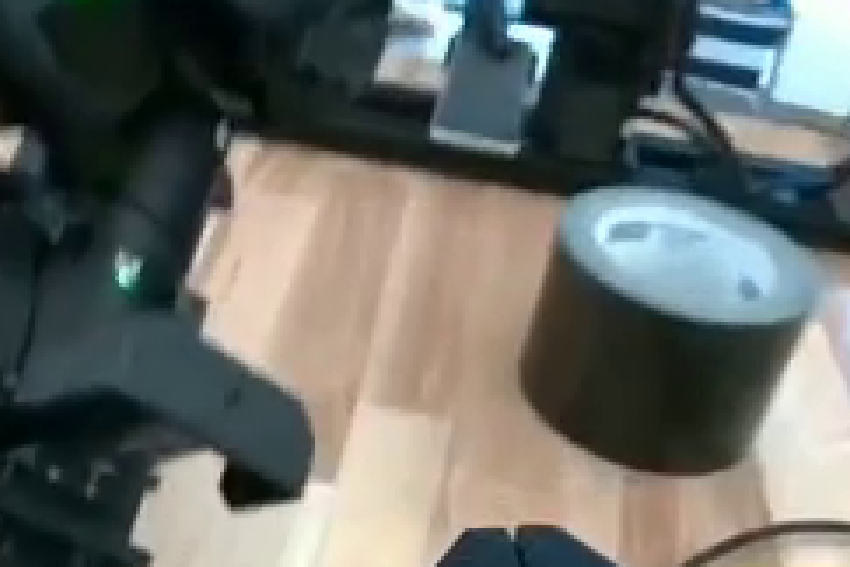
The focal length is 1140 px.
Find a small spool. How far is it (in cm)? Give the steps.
Position in the image: (676, 281)
Opposite edges: (540, 291), (783, 372)
Apparent span = √((783 − 540)² + (372 − 291)²) = 256 px
True span ≈ 9.8 cm
Depth = focal length × true span / apparent span = 1140 × 9.8 / 256 = 43.6 cm
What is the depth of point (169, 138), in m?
0.295
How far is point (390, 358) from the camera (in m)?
0.493
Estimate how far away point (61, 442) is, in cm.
25.7
